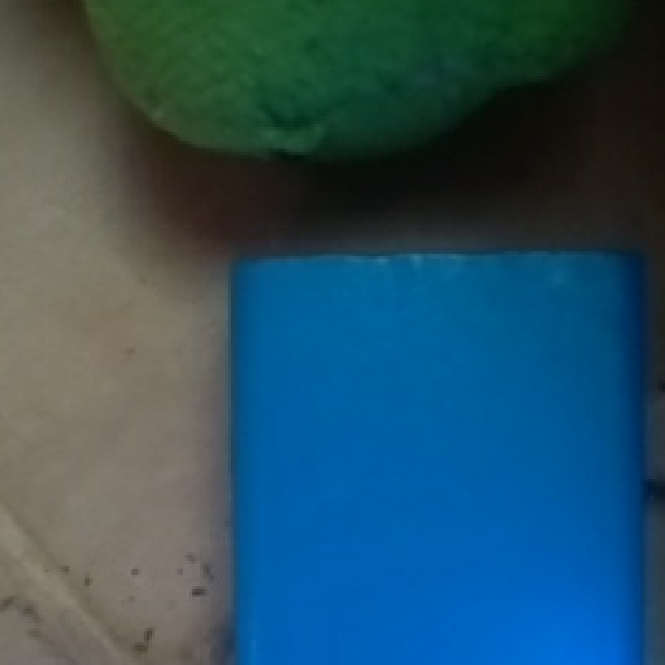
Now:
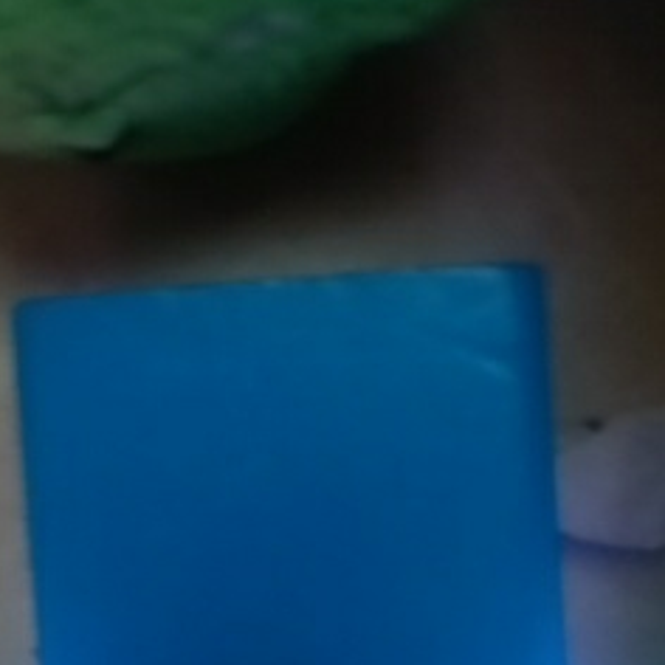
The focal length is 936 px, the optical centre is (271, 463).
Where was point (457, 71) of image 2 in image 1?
[562, 103]
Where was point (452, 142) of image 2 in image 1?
[554, 160]
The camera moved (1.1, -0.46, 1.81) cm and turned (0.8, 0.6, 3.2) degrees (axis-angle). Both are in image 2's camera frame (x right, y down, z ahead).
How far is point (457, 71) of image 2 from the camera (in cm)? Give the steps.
Same point in image 1: (562, 103)
Lens distortion: too large to triangulate
Depth ≈ 7.3 cm
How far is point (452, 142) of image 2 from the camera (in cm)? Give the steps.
Same point in image 1: (554, 160)
Lens distortion: small
Without the rotation = (554, 160) rotated by (-0.8, -0.6, -3.2) degrees = (525, 160)
Disparity in x = 525 - 452 = 73 px
Pixels from centre = 525 - 271 = 254 px
Depth = (focal length · move right - pixels from centre · move ahead) / disparity = (936 · 1.1 - 254 · 1.81) / 73 = (1029.6 - 459.74) / 73 = 569.86 / 73 = 7.8 cm
